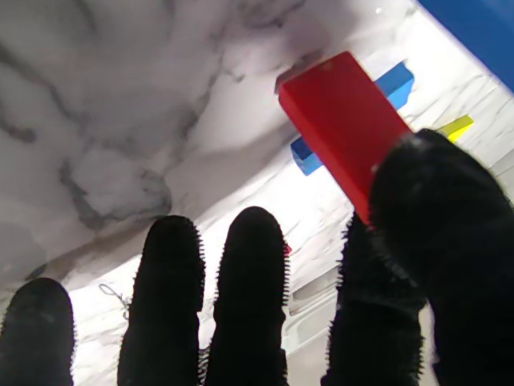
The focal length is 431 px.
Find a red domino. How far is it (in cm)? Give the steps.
Position in the image: (344, 121)
Endpoints: (315, 155), (390, 101)
Span in the image = √((390 − 315)² + (155 − 101)²) = 92 px
Actual span ≈ 2.3 cm
Distance from the camera = focal length × actual span ÷ span in the image = 431 × 2.3 ÷ 92 = 10.8 cm
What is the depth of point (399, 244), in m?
0.07
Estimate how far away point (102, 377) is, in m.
0.32
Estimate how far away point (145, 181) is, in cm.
10.7
